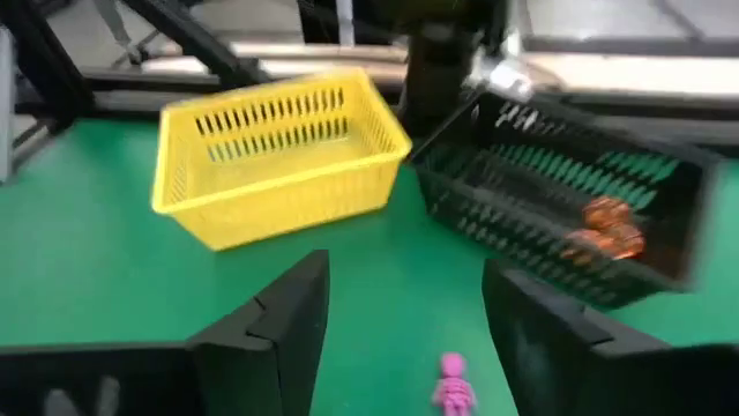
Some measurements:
Hey, which is nearer the camera, the surface at (542, 111) or the surface at (22, 158)? the surface at (542, 111)
Tell me the distance from the viewpoint to the surface at (646, 156). A rough figure will do. 0.24 m
Give the depth of the surface at (109, 148) relative to the camera. A rough figure will do. 0.34 m
Measure how far the surface at (345, 365) and the surface at (646, 156) are from each other. A rough figure will do. 0.23 m
Give the depth of the surface at (240, 195) relative to the camera. A rough figure will do. 0.22 m
